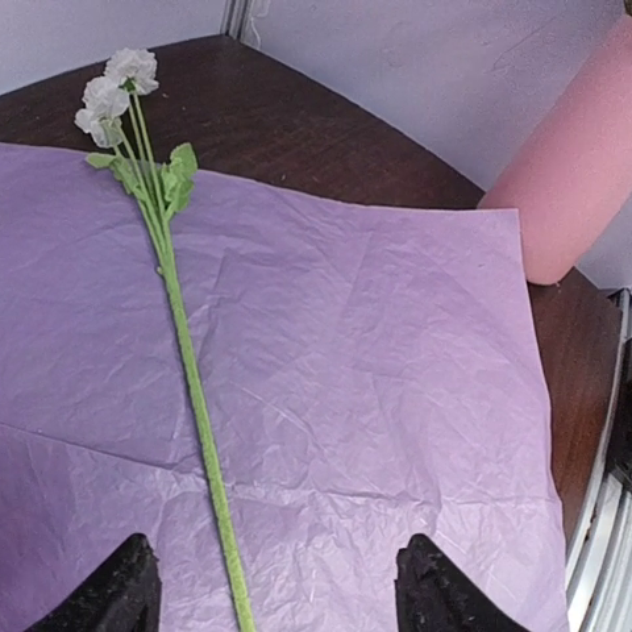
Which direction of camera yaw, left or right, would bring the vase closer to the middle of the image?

right

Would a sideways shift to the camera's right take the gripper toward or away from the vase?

toward

